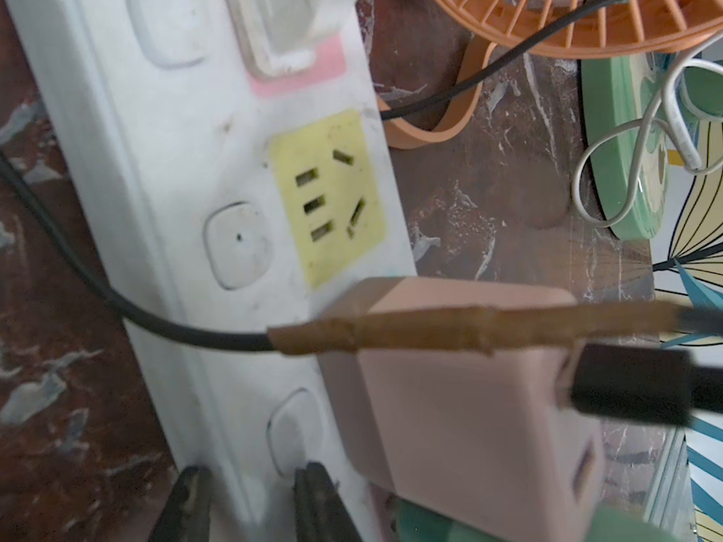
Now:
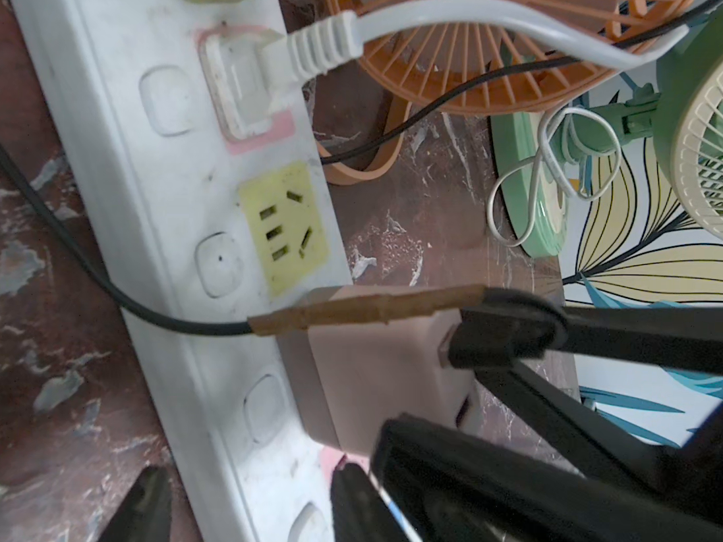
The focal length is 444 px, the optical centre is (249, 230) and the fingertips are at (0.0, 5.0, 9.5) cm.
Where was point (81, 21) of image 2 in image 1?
out of view
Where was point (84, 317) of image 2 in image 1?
[66, 306]
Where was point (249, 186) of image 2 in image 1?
[282, 141]
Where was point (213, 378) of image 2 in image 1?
[225, 396]
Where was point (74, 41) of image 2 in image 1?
out of view
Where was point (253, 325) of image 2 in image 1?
[275, 340]
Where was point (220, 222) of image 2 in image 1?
[240, 189]
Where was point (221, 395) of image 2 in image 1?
[235, 418]
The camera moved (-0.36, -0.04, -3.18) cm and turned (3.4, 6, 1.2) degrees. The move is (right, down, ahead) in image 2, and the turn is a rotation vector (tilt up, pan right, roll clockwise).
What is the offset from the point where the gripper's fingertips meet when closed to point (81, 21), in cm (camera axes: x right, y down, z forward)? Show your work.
Match in image 1: out of view, so can't triangulate
Depth by eye ≈ 10.0 cm
Right of the camera ≈ -3.8 cm
Down from the camera ≈ -4.4 cm
From the fingertips = (right, down, depth) - fingertips = (-3.8, -4.4, 10.0) - (0.0, 5.0, 9.5) = (-3.8, -9.4, 0.5) cm
Would closing now pinch that exact spot? no
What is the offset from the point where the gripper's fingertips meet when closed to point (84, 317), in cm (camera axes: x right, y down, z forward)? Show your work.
Match in image 1: (66, 306)
Lens distortion: small
Corrected for the turn = (66, 306) rotated by (-3.4, -6, -1.2) degrees = (8, 343)
Parallax in x = 8 - 84 = -76 px
Pixels from centre = 8 - 249 = -241 px
Depth = (focal length * move right - pixels from centre * move ahead) / parallax = (444 * (-0.36) - (-241) * (-3.18)) / (-76) = (-159.84 - 766.38) / (-76) = -926.22 / (-76) = 12.2 cm
Right of the camera ≈ -4.5 cm
Down from the camera ≈ 2.2 cm
From the fingertips = (right, down, depth) - fingertips = (-4.5, 2.2, 12.2) - (0.0, 5.0, 9.5) = (-4.5, -2.8, 2.7) cm
Would closing now pinch that exact spot? no
